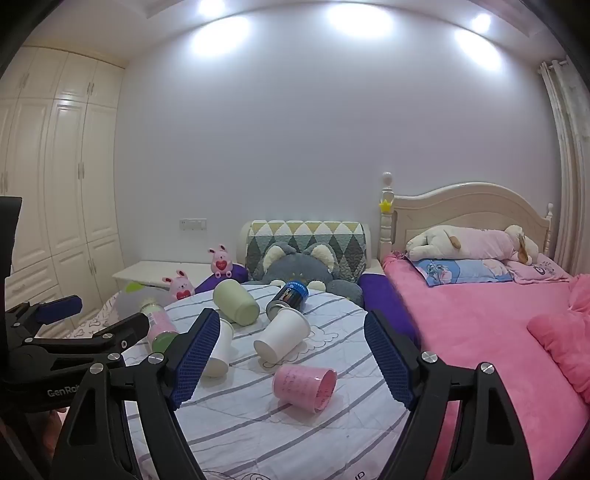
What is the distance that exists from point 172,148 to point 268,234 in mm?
1004

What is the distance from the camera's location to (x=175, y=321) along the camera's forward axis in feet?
1.524

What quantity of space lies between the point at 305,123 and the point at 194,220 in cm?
99.8

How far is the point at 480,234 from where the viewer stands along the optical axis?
103.4cm

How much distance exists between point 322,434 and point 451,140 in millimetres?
1587

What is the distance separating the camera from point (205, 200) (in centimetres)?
145.7

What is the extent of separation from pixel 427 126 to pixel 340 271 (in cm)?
105.4

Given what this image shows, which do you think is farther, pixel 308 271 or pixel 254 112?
pixel 254 112

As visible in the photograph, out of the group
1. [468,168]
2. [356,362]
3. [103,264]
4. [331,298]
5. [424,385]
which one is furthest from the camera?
[103,264]

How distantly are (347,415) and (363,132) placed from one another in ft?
4.400

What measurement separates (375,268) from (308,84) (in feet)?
3.834

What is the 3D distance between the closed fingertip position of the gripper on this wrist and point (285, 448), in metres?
0.204

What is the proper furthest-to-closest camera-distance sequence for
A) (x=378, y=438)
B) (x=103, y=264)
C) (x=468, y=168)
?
(x=103, y=264), (x=468, y=168), (x=378, y=438)

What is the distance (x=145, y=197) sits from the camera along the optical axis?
154.4cm

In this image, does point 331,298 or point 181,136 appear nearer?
point 331,298

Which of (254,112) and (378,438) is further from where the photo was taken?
(254,112)

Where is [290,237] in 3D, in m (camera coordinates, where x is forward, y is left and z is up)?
(1.246, 0.005, 0.081)

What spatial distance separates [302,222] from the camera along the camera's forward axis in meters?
1.326

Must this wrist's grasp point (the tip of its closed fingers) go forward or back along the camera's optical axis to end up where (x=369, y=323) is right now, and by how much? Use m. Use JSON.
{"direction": "back", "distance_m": 0.021}

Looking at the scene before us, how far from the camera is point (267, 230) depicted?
4.287 feet

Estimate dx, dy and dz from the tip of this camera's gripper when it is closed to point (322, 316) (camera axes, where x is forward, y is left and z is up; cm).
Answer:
(36.6, -6.9, -10.6)

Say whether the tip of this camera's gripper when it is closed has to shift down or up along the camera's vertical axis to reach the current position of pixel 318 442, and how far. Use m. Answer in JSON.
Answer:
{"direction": "down", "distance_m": 0.190}

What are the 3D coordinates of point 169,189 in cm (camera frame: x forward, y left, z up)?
(148.4, 90.5, 46.9)

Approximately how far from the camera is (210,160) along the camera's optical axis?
1367 mm

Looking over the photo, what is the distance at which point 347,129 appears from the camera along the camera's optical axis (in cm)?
116.6

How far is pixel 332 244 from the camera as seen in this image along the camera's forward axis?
3.936 ft

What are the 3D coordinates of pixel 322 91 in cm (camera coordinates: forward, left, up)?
(111.5, -19.0, 96.9)
